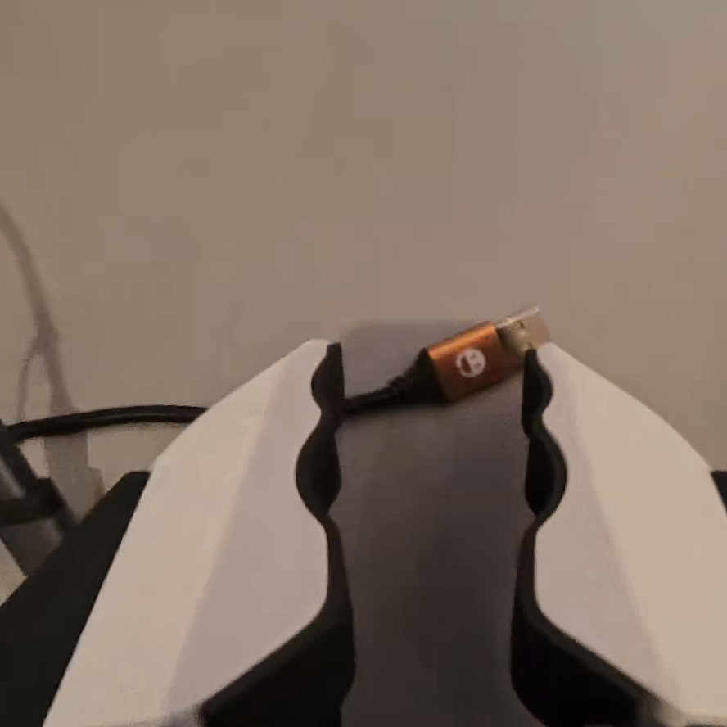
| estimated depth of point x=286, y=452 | 4 in. |
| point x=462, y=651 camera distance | 6 in. |
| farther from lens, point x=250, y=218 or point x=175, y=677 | Point x=250, y=218. |
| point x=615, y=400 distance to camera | 4 in. |
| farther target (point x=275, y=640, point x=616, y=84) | Point x=616, y=84. |
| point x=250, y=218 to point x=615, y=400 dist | 5 in. |
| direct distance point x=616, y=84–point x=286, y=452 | 6 in. |
